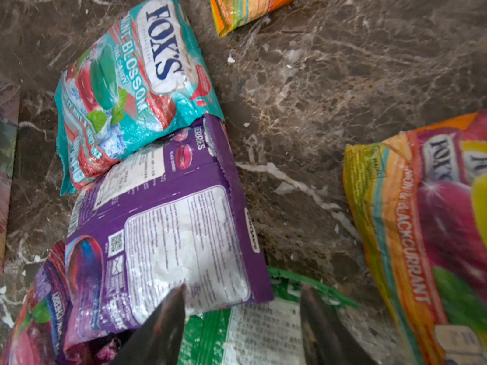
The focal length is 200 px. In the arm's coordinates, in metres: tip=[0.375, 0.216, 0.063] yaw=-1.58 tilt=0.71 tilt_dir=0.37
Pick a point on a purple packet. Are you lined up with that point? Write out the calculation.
Purple packet: at (161, 230)
Going straight down, the gripper lands at: (242, 294)
Offset right in the picture ≈ -0.046 m
Offset up in the picture ≈ 0.029 m
Picture right, in the arm's axes = (cos(yaw), sin(yaw)) = (cos(-1.58), sin(-1.58)) = (-0.009, -1.000)
Picture up, in the arm's axes = (-sin(yaw), cos(yaw)) = (1.000, -0.009)
Move = offset right * picture right + offset up * picture up = -0.046 * (-0.009, -1.000) + 0.029 * (1.000, -0.009) = (0.029, 0.046) m
New position = tip + move = (0.375, 0.216) + (0.029, 0.046) = (0.404, 0.262) m
Distance to move = sqrt(0.029^2 + 0.046^2) = 0.054 m
Lined up (within 0.02 m)? 0.054 >= 0.02, so no
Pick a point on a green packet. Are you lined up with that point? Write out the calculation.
Green packet: at (251, 333)
Going straight down, the gripper lands at: (242, 294)
Offset right in the picture ≈ 0.001 m
Offset up in the picture ≈ -0.021 m
Picture right, in the arm's axes = (cos(yaw), sin(yaw)) = (cos(-1.58), sin(-1.58)) = (-0.009, -1.000)
Picture up, in the arm's axes = (-sin(yaw), cos(yaw)) = (1.000, -0.009)
Move = offset right * picture right + offset up * picture up = 0.001 * (-0.009, -1.000) + (-0.021) * (1.000, -0.009) = (-0.021, -0.001) m
New position = tip + move = (0.375, 0.216) + (-0.021, -0.001) = (0.354, 0.215) m
Distance to move = sqrt((-0.021)^2 + (-0.001)^2) = 0.021 m
Lined up (within 0.02 m)? 0.021 >= 0.02, so no
